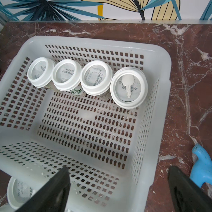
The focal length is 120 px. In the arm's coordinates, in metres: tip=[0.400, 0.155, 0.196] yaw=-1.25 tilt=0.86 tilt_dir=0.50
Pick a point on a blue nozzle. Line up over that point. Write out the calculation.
Blue nozzle: pixel (205, 170)
Where the gripper would land: (133, 162)
Offset right in the image ≈ 0.124 m
Offset up in the image ≈ -0.010 m
Image right, in the arm's axes = (cos(yaw), sin(yaw)) = (cos(-1.25), sin(-1.25)) = (0.315, -0.949)
Image up, in the arm's axes = (-sin(yaw), cos(yaw)) = (0.949, 0.315)
Move = offset right × image right + offset up × image up = 0.124 × (0.315, -0.949) + (-0.010) × (0.949, 0.315) = (0.030, -0.121) m
Target = tip + move = (0.400, 0.155) + (0.030, -0.121) = (0.430, 0.034) m
Distance to move = √(0.030² + (-0.121)²) = 0.125 m
Already lined up (within 0.02 m)? 0.125 ≥ 0.02, so no
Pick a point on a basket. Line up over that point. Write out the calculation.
Basket: pixel (98, 41)
Where the gripper would land: (133, 162)
Offset right in the image ≈ -0.057 m
Offset up in the image ≈ 0.214 m
Image right, in the arm's axes = (cos(yaw), sin(yaw)) = (cos(-1.25), sin(-1.25)) = (0.315, -0.949)
Image up, in the arm's axes = (-sin(yaw), cos(yaw)) = (0.949, 0.315)
Move = offset right × image right + offset up × image up = -0.057 × (0.315, -0.949) + 0.214 × (0.949, 0.315) = (0.185, 0.122) m
Target = tip + move = (0.400, 0.155) + (0.185, 0.122) = (0.585, 0.277) m
Distance to move = √(0.185² + 0.122²) = 0.222 m
Already lined up (within 0.02 m)? 0.222 ≥ 0.02, so no
